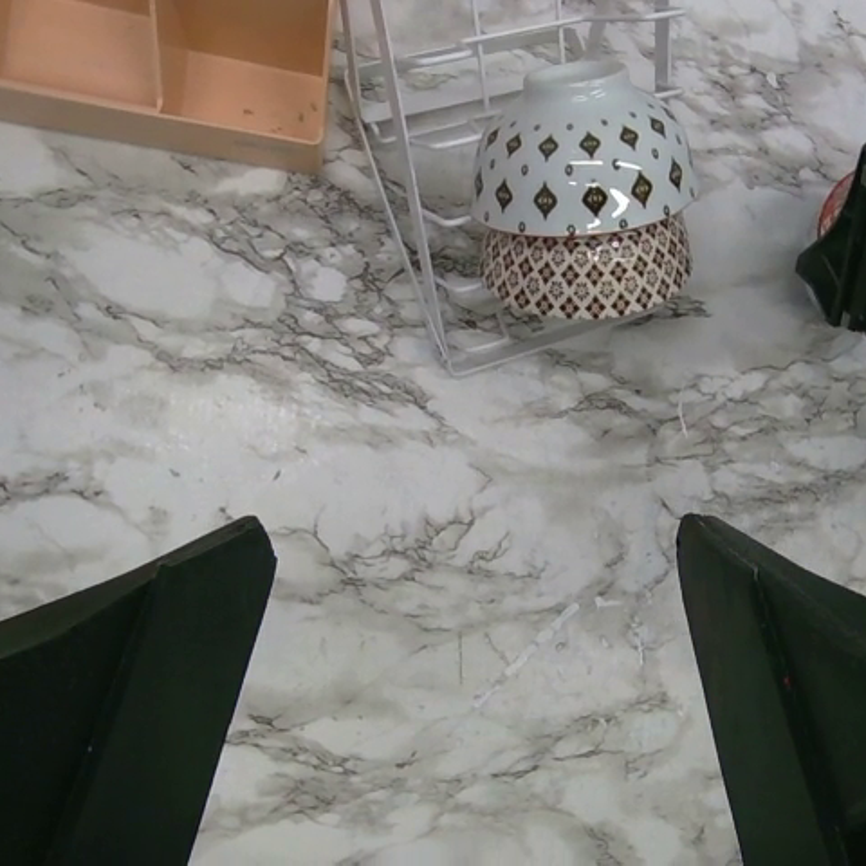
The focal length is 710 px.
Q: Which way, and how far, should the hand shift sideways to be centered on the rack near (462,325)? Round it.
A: Left 2 cm
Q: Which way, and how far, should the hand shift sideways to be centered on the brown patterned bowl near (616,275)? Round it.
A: Right 6 cm
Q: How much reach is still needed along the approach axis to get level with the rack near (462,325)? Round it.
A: Roughly 26 cm
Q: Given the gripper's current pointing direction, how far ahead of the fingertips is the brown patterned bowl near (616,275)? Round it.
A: Roughly 19 cm
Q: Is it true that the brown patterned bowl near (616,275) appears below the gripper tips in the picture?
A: No
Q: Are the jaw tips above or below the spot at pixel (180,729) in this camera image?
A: Above
